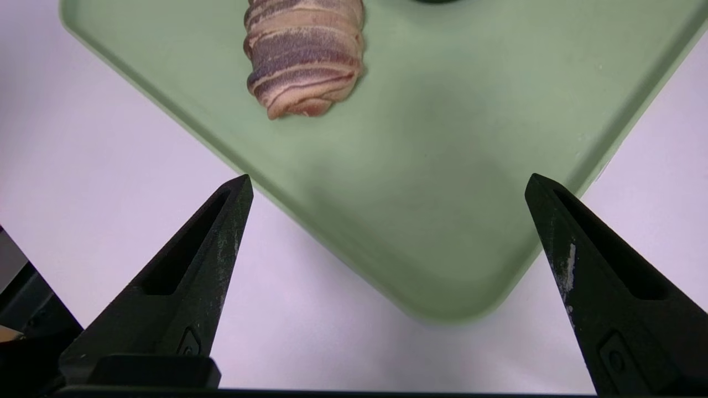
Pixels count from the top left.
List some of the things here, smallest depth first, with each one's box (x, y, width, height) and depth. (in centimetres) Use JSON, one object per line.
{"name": "brown striped pastry", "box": [243, 0, 120, 119], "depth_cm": 18.1}
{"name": "green tray", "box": [60, 0, 648, 321], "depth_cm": 20.0}

